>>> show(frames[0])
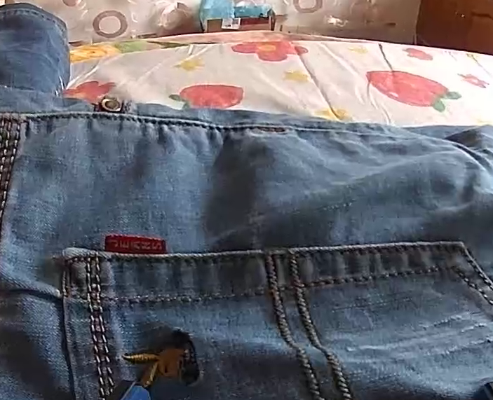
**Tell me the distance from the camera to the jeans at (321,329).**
12.1 cm

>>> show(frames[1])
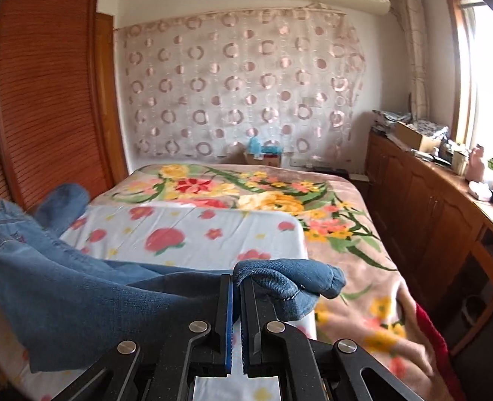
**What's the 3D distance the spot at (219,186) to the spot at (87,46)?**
126.3 cm

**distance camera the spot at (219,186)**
127.0 cm

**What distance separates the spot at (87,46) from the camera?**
100.0 cm

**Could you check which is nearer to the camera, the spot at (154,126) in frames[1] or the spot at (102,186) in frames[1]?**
the spot at (102,186) in frames[1]

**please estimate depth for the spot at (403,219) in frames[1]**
135.9 cm

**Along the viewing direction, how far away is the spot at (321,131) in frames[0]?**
19.5 cm

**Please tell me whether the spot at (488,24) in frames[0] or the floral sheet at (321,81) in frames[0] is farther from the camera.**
the spot at (488,24) in frames[0]

